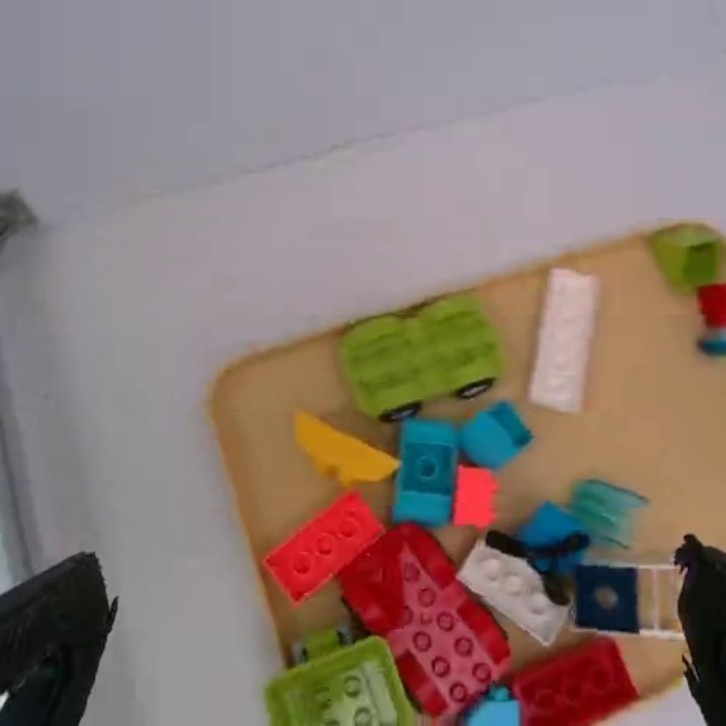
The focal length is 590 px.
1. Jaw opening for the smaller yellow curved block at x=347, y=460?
Roughly 26mm.
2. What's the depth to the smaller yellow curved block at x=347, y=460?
Roughly 328mm.
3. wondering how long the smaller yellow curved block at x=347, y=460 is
Roughly 55mm.
